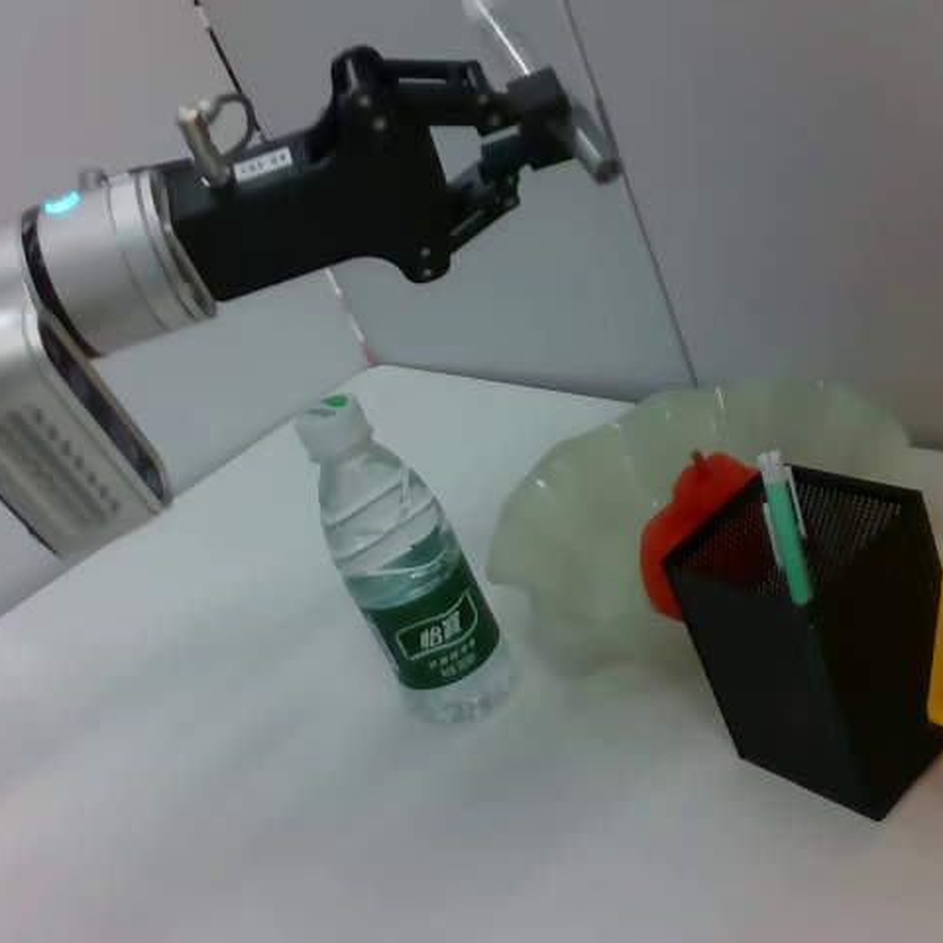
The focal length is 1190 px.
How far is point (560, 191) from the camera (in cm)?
77.8
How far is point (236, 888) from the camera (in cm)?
56.8
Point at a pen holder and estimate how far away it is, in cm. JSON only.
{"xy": [818, 682], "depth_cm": 42.9}
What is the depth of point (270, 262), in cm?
46.1
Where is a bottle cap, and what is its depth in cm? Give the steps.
Location: (332, 427)
Endpoints: (303, 441), (361, 412)
Apparent size = sqrt((361 - 303)^2 + (441 - 412)^2) = 65 px
Physical size: about 2.9 cm
Distance from the camera = focal length * physical size / apparent size = 1190 * 2.9 / 65 = 53.1 cm
